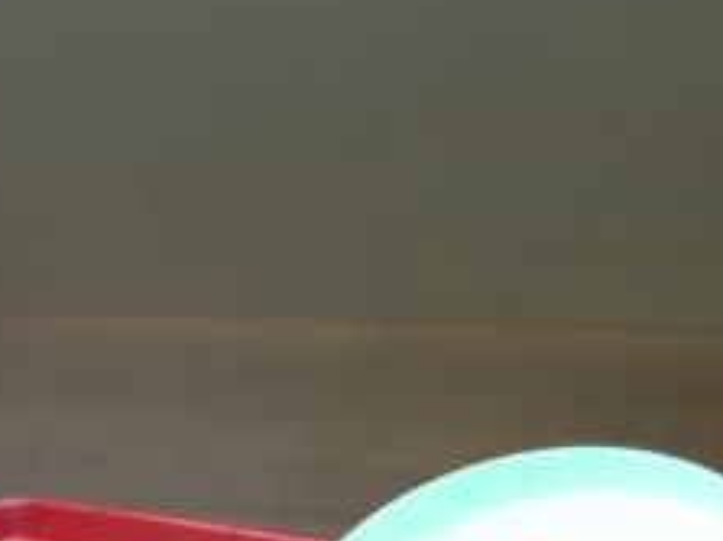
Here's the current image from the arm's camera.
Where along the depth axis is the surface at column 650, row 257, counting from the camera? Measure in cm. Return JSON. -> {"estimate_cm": 61.4}
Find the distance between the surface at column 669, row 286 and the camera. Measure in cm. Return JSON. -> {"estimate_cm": 61.3}
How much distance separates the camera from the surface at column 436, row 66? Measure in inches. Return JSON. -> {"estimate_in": 25.0}
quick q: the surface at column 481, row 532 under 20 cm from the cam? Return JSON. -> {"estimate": false}
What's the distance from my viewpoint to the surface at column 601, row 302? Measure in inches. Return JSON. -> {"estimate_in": 25.1}
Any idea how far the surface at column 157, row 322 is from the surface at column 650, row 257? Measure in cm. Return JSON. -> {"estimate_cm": 35.2}
